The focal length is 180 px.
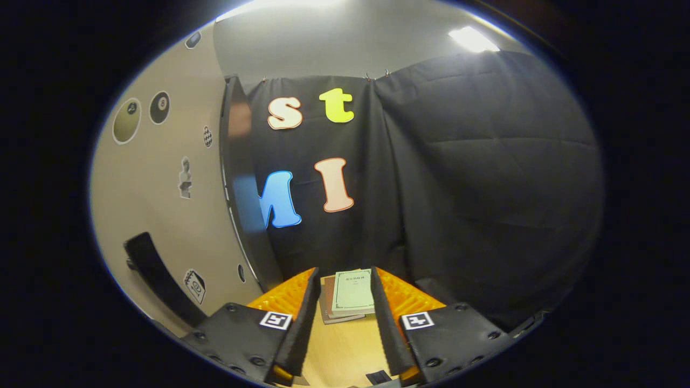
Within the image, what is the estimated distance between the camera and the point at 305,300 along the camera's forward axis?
86 mm

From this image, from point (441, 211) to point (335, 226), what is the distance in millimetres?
558

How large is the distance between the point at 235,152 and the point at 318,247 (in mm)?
701

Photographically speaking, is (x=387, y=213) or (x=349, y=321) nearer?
(x=349, y=321)

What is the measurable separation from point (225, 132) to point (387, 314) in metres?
0.427

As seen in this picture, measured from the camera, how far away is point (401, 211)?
913 millimetres

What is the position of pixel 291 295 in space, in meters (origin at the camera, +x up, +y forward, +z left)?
(-0.072, 0.092, 0.035)

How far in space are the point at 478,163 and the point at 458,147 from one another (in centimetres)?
12.2

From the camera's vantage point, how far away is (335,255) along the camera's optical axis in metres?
0.933

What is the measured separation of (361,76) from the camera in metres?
0.988

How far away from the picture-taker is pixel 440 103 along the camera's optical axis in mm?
619

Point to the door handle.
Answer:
[156,275]

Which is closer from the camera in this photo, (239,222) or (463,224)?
(239,222)

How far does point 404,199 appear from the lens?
0.882 meters

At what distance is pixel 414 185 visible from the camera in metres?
0.826

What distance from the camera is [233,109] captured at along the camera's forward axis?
0.994 feet

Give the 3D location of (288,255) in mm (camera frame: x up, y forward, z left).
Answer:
(-345, 833, 300)

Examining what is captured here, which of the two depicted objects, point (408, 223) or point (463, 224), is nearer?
point (463, 224)
